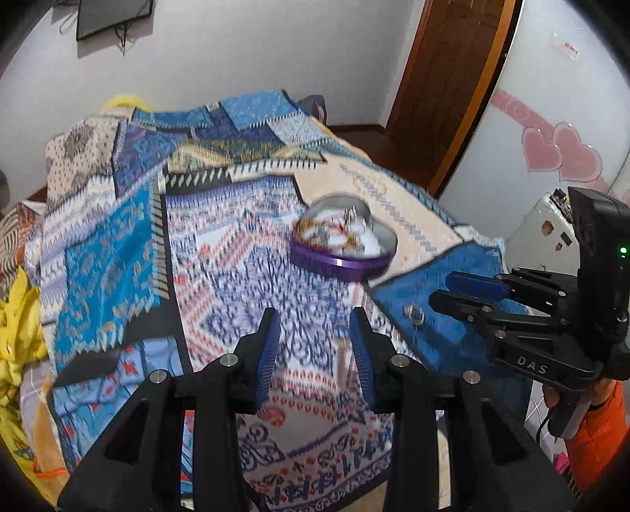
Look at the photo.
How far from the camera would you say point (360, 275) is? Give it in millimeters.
220 mm

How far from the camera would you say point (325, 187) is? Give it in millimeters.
329 mm

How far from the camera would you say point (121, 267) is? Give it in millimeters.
178 mm

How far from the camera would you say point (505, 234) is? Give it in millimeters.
936 mm

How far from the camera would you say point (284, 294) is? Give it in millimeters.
209 mm

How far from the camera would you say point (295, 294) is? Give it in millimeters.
210 mm

